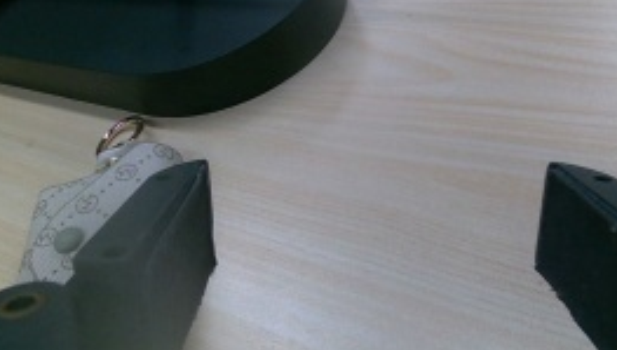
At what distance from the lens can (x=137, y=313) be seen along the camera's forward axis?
7.0 cm

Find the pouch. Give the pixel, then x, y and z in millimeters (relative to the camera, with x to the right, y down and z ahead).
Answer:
(85,203), at (-84, 11, 197)

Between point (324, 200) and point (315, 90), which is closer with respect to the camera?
point (324, 200)

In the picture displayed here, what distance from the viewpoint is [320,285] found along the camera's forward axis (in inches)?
7.13

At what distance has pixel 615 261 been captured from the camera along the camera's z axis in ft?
0.24

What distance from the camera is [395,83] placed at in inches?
9.11

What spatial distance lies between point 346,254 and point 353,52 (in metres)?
0.11

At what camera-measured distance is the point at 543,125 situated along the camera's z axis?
0.20 metres

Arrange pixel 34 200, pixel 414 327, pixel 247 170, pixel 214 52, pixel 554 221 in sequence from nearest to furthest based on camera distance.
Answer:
1. pixel 554 221
2. pixel 414 327
3. pixel 247 170
4. pixel 34 200
5. pixel 214 52

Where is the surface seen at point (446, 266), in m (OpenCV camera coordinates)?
(0.047, 0.031, 0.172)

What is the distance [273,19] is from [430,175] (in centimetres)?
13.9

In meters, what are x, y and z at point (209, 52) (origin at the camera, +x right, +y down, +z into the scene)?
(-0.054, -0.067, 0.280)

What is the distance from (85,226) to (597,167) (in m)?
0.19

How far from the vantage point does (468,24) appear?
242 mm

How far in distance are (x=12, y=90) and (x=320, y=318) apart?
255 mm

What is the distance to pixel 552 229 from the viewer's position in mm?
92

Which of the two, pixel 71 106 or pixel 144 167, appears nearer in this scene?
pixel 144 167

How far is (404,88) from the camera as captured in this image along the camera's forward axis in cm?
22.8
